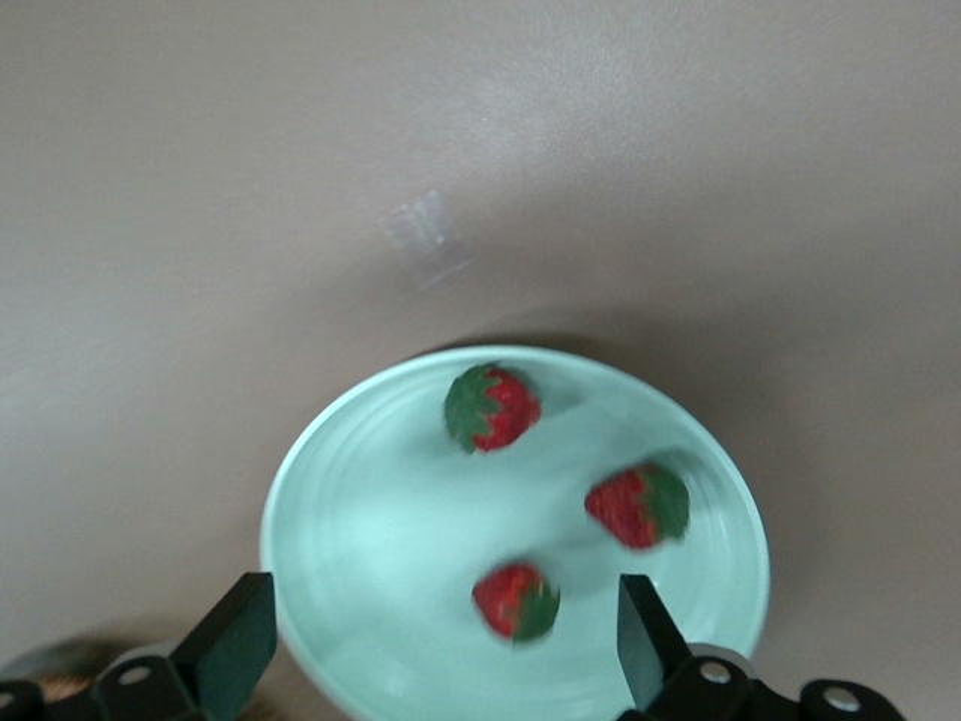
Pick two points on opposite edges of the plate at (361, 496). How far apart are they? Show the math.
Physical size ≈ 19.0 cm
Edge pixels: (262, 533), (763, 533)
Apparent size = 763 - 262 = 501 px
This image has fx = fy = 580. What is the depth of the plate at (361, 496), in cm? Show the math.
Distance from the camera = focal length * physical size / apparent size = 580 * 19.0 / 501 = 22.0 cm
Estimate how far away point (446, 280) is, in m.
0.22
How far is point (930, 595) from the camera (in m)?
0.24
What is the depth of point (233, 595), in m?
0.14
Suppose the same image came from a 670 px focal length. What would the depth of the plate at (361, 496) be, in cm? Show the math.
Distance from the camera = focal length * physical size / apparent size = 670 * 19.0 / 501 = 25.4 cm
